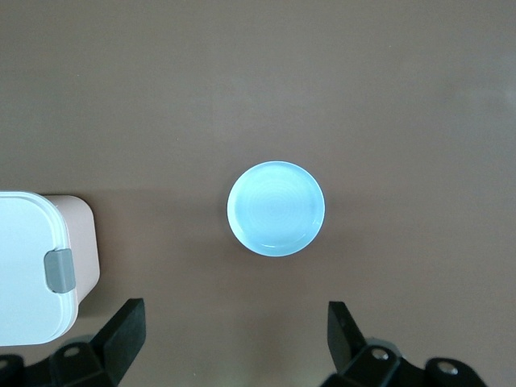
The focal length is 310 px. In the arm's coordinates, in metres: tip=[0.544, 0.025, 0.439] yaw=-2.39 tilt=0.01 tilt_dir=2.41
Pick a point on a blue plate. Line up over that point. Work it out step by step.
Blue plate: at (276, 199)
Going straight down, the gripper lands at: (251, 196)
Gap right in the picture ≈ 0.048 m
Gap up in the picture ≈ -0.007 m
Picture right, in the arm's axes = (cos(yaw), sin(yaw)) = (cos(-2.39), sin(-2.39)) = (-0.731, -0.683)
Picture up, in the arm's axes = (-sin(yaw), cos(yaw)) = (0.683, -0.731)
Move = gap right × picture right + gap up × picture up = 0.048 × (-0.731, -0.683) + (-0.007) × (0.683, -0.731) = (-0.040, -0.028) m
New position = tip + move = (0.544, 0.025) + (-0.040, -0.028) = (0.504, -0.003) m
Length of the move = √((-0.040)² + (-0.028)²) = 0.049 m
Lined up before moving (within 0.02 m)? 0.049 ≥ 0.02, so no
